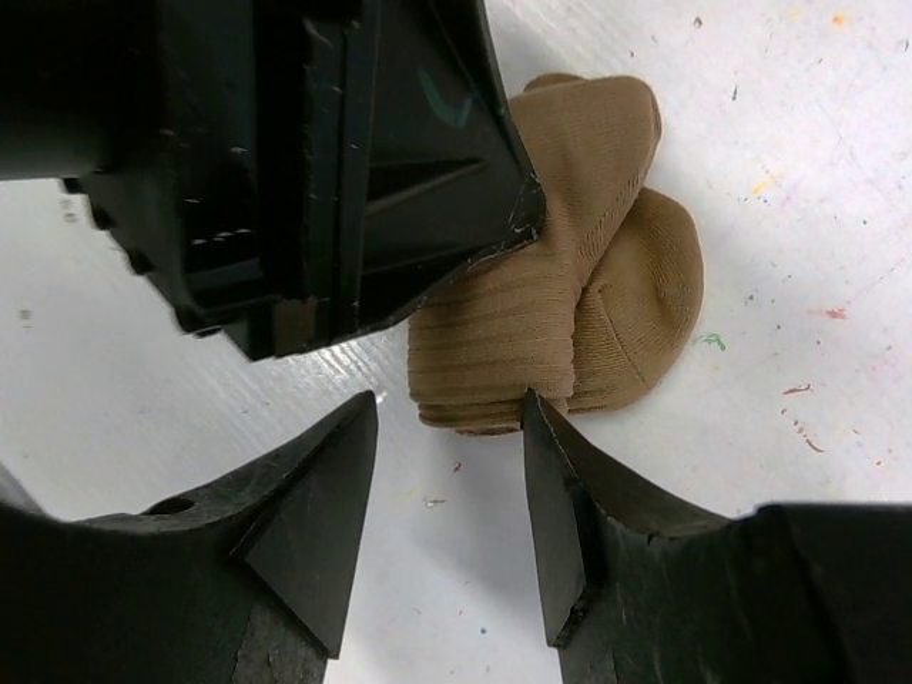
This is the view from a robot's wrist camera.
What is the fingertip distance to the beige sock at [489, 341]? No need to be exact. Reply in plain English.
=> Distance from the fingertips to the beige sock at [489, 341]: 21 mm.
